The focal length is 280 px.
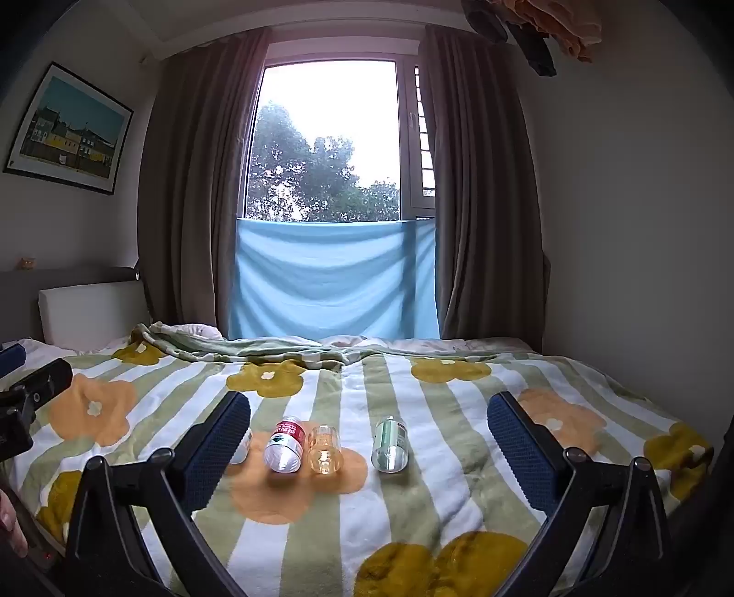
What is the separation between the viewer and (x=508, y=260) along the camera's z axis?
1.296 meters

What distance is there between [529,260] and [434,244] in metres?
0.517

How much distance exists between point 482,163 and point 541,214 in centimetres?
41.6

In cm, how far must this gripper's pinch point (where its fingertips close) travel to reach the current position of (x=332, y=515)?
33.0

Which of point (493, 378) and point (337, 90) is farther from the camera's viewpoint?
point (337, 90)

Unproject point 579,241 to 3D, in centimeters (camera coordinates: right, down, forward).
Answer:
(96.1, -32.3, 98.2)

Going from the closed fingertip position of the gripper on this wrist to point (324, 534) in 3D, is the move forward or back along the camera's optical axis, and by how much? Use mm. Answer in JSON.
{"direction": "forward", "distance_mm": 162}

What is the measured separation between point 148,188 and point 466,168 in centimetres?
177.1

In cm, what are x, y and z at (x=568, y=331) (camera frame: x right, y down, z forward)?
(97.5, 9.3, 111.4)

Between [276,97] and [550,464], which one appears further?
[276,97]

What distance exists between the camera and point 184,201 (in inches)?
45.14

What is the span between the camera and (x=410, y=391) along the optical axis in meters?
0.725

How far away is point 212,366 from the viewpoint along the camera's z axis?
0.847 m

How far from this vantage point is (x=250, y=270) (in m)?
1.375

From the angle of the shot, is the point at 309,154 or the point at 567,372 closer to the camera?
the point at 567,372

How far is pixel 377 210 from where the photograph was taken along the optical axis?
147.3 centimetres

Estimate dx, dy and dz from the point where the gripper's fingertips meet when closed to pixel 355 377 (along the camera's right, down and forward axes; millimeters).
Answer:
(-38, 156, 696)

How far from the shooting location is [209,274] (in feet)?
3.981

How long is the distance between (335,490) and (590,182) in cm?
138.8

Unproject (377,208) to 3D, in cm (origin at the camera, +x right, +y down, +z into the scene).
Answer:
(5.3, -56.8, 147.2)

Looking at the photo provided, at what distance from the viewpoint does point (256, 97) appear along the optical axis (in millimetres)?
1279

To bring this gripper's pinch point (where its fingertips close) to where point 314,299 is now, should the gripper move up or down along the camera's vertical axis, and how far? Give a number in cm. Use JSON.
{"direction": "up", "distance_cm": 10.6}

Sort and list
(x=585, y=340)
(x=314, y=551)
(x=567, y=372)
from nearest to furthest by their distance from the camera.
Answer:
1. (x=314, y=551)
2. (x=567, y=372)
3. (x=585, y=340)

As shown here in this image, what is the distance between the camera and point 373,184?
4.773 feet

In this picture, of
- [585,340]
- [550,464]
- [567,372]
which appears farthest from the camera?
[585,340]

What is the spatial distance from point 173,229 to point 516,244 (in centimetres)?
178.8

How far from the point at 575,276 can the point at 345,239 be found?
116.0 centimetres
